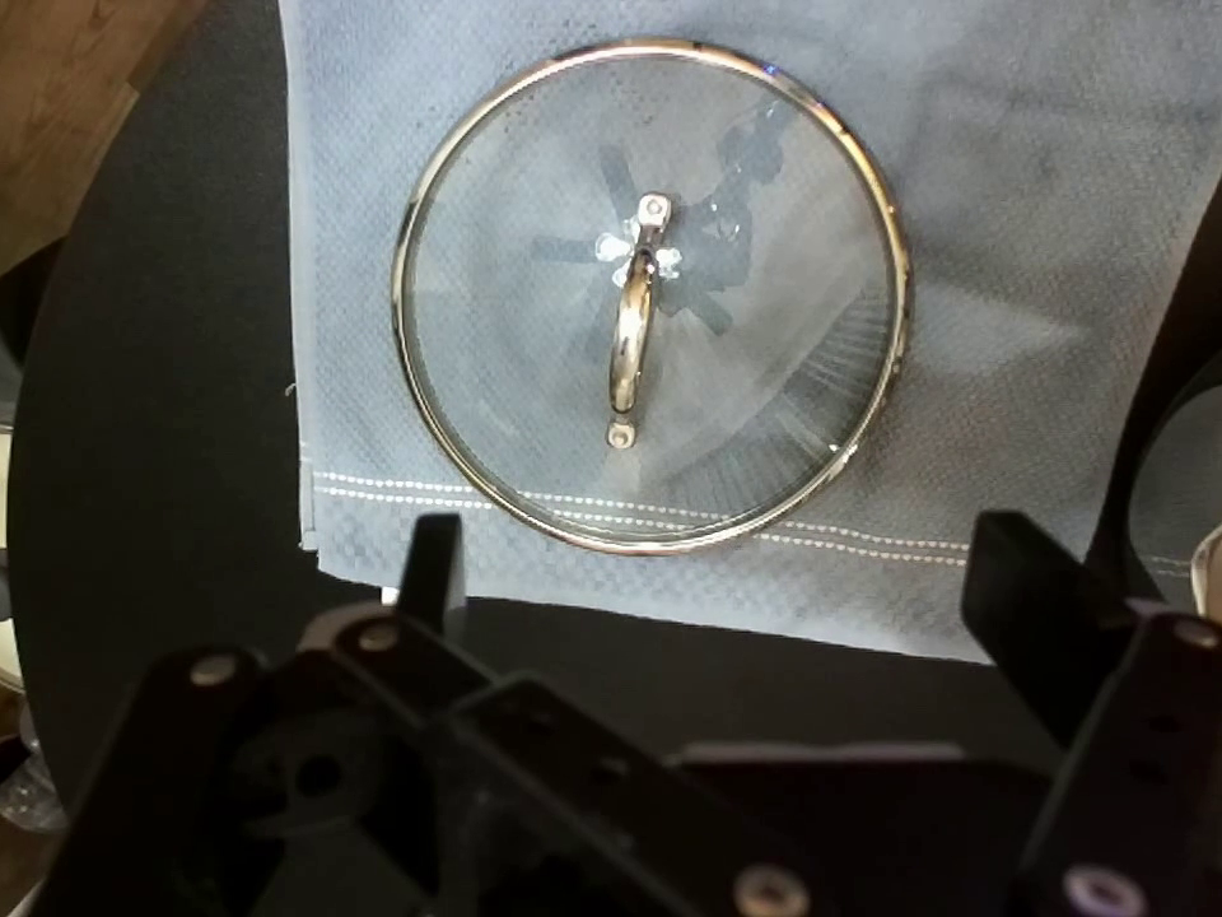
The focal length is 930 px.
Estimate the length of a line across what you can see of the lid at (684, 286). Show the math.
Real span ≈ 25.0 cm
Edges: (403, 359), (898, 232)
Apparent span = sqrt((898 - 403)^2 + (359 - 232)^2) = 511 px
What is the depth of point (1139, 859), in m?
0.07
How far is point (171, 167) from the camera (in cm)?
49.4
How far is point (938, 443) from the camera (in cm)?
46.0
